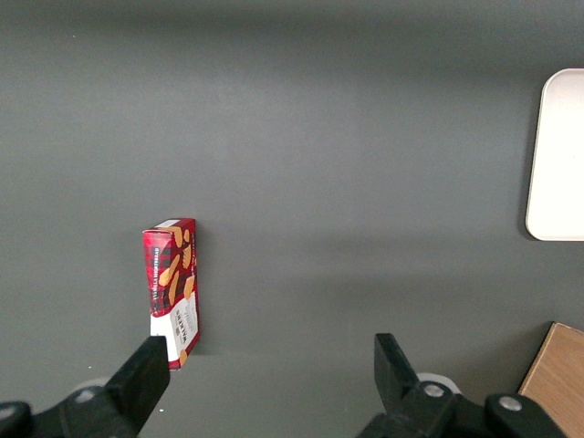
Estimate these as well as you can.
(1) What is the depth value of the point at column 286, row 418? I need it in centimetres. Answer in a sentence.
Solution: From the viewpoint of this photo, the point at column 286, row 418 is 59.8 centimetres away.
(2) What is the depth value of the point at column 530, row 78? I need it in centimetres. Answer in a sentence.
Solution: From the viewpoint of this photo, the point at column 530, row 78 is 51.5 centimetres away.
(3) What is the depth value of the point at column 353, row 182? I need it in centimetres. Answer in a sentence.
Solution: From the viewpoint of this photo, the point at column 353, row 182 is 53.5 centimetres away.
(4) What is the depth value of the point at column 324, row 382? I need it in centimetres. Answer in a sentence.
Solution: From the viewpoint of this photo, the point at column 324, row 382 is 58.9 centimetres away.
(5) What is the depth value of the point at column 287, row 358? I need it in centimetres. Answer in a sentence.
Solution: From the viewpoint of this photo, the point at column 287, row 358 is 58.0 centimetres away.
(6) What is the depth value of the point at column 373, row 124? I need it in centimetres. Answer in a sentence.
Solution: From the viewpoint of this photo, the point at column 373, row 124 is 52.1 centimetres away.
